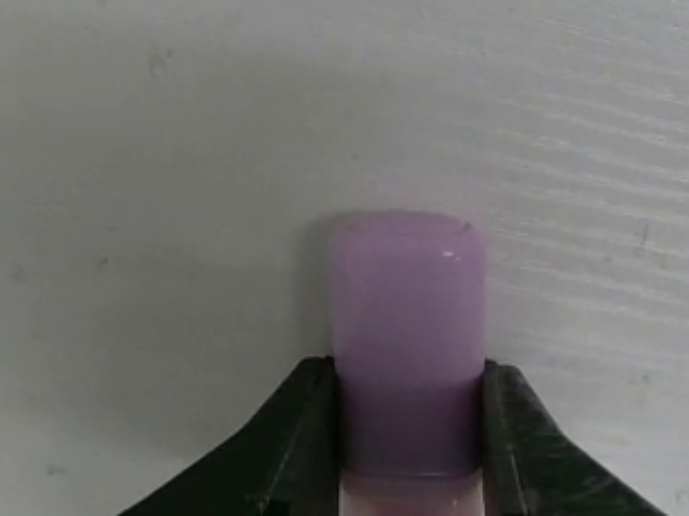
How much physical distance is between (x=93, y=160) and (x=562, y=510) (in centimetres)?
9.6

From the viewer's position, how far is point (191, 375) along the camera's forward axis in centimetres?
15.4

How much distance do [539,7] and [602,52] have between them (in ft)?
0.039

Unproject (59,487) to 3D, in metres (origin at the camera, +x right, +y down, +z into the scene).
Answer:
(-0.050, 0.041, 0.162)

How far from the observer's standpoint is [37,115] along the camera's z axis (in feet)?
0.475

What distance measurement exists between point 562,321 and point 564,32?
0.154 feet

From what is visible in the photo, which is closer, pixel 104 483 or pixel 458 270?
pixel 458 270

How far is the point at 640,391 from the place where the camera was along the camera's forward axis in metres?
0.146

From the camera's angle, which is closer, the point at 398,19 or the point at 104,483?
the point at 398,19

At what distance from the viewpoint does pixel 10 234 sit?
0.150 meters

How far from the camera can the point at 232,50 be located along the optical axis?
5.47 inches

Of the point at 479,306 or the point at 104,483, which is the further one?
the point at 104,483

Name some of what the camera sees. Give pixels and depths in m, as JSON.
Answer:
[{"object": "purple marker", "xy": [400, 337], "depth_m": 0.136}]

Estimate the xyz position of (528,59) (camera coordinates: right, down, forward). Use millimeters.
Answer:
(29, -31, 134)

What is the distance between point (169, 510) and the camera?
0.287 ft

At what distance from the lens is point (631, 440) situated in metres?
0.149

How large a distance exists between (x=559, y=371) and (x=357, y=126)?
53 millimetres

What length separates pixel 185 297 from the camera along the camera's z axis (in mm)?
150
